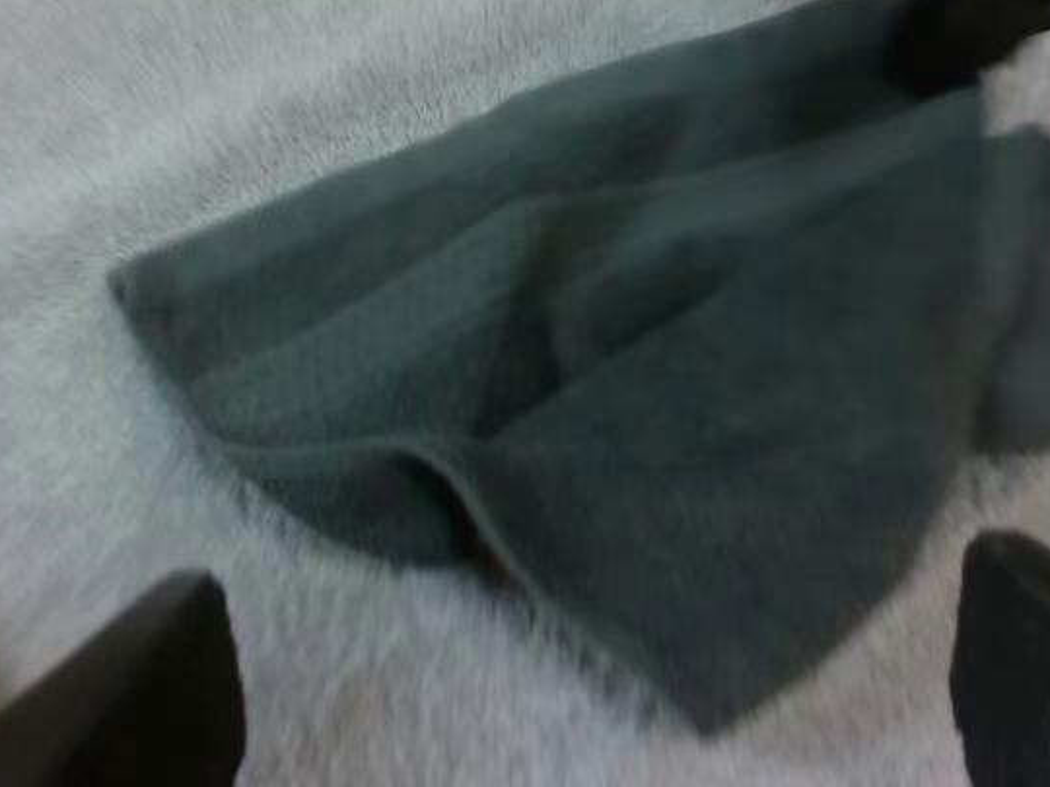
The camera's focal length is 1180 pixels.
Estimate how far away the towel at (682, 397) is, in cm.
35.4
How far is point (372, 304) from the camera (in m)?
0.34
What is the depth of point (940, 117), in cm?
39.4
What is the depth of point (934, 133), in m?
0.39
